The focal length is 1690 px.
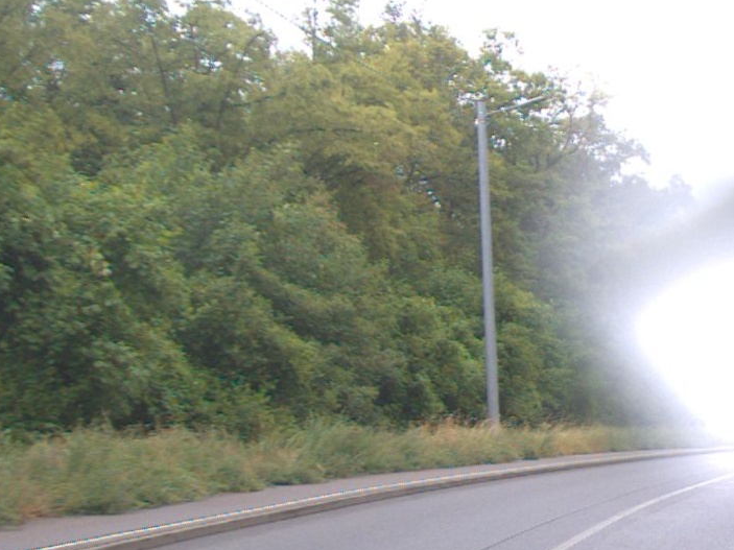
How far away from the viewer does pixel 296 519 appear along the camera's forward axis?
20842mm

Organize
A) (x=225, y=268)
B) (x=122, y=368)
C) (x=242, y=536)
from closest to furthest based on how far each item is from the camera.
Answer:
(x=242, y=536), (x=122, y=368), (x=225, y=268)

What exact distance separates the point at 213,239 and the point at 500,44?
3985cm

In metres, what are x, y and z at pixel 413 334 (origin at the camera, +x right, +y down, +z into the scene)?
(1.29, 1.54, 46.26)

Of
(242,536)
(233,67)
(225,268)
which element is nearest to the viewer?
(242,536)

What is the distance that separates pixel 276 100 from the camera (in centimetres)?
4650

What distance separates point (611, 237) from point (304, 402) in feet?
149

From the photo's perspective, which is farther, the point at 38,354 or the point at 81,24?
the point at 81,24

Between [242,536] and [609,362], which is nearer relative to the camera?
[242,536]

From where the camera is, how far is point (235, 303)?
3337cm

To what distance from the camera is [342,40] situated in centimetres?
5365

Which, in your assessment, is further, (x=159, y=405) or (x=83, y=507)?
(x=159, y=405)

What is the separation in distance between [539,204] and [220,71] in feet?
114

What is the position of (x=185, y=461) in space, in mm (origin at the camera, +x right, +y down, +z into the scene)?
(-2679, 2671, 25657)

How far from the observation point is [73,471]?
72.0 ft

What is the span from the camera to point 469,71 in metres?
71.3

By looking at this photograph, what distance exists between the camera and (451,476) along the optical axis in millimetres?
30319

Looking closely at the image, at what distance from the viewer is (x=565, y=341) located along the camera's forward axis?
63637mm

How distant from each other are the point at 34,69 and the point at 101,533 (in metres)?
32.2

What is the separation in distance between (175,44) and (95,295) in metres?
26.7

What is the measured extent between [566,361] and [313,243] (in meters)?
25.7

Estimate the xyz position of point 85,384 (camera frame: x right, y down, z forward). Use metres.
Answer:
(-4.36, 1.65, 27.15)

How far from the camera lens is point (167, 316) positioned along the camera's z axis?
2811cm
